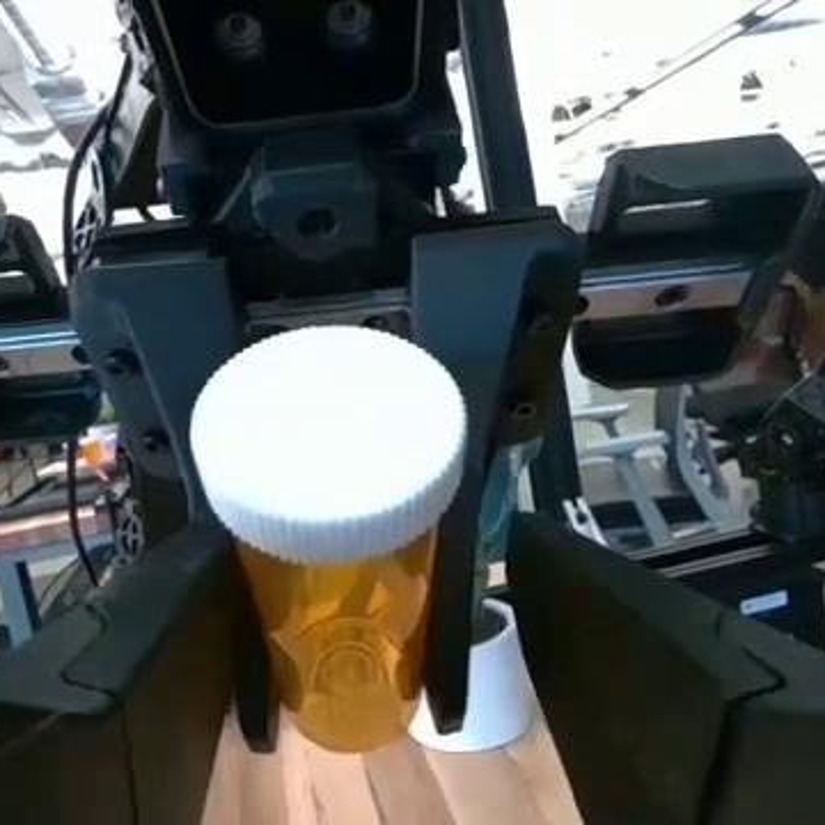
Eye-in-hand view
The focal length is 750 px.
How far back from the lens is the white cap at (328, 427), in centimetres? about 8.1 cm
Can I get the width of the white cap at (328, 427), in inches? about 1.1 in
